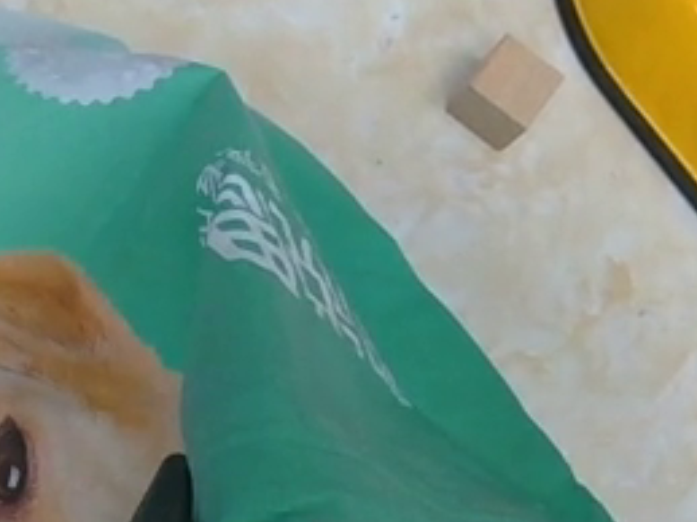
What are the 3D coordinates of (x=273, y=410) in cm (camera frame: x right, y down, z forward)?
(-0.9, 1.7, 12.8)

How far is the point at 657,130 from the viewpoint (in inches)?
20.75

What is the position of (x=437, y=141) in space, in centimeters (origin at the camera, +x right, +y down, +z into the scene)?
(3.6, -5.0, 50.5)

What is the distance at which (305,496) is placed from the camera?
0.120 metres

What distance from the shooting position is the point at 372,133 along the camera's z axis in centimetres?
49.8

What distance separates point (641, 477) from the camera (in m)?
0.494

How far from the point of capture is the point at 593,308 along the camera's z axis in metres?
0.506

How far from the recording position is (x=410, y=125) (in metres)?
0.503

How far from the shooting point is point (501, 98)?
19.04 inches

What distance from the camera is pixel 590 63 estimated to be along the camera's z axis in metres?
0.532

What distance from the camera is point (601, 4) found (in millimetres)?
526
